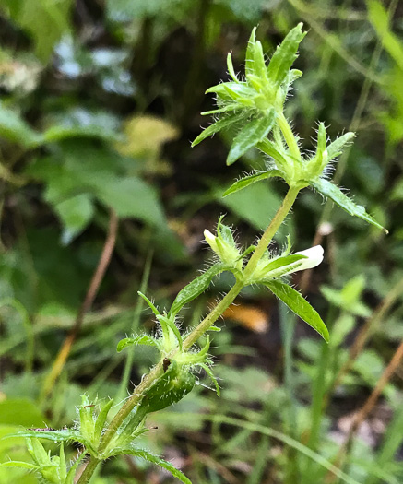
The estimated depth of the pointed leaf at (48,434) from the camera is 5 in.
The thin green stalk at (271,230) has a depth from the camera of 5 in.
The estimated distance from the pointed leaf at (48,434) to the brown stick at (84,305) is 6 in.
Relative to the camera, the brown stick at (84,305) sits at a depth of 11 in.
